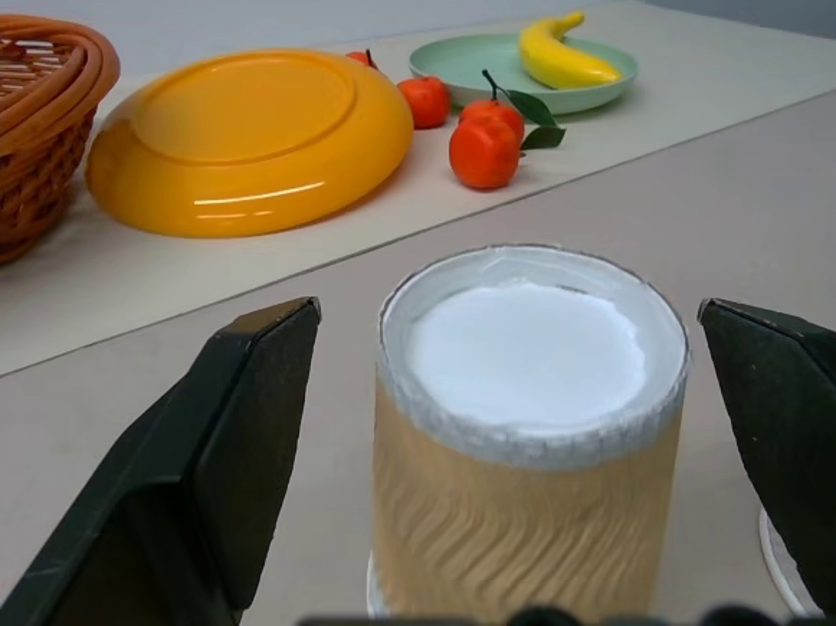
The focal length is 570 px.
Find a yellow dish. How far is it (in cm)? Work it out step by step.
Pixel: (261, 143)
Opposite edges: (88, 167), (412, 120)
Size in pixels = sqrt((412 - 88)^2 + (167 - 120)^2) = 327 px
Actual size ≈ 18.1 cm
Depth = focal length * actual size / size in pixels = 570 * 18.1 / 327 = 31.6 cm
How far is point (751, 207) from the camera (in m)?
0.312
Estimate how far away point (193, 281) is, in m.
0.254
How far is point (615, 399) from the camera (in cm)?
8.5
